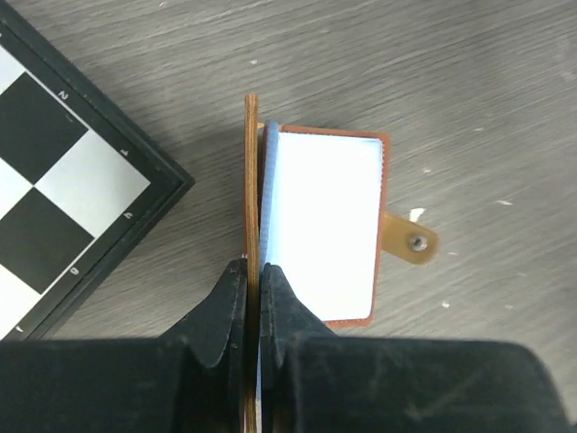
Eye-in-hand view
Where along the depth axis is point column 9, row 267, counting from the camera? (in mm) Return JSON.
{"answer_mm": 177}
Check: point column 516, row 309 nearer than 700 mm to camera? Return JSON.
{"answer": true}
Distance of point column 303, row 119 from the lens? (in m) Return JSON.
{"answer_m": 0.236}
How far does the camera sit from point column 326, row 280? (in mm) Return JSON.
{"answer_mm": 217}
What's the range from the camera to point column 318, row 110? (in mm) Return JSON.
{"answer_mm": 239}
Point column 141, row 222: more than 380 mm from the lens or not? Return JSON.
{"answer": false}
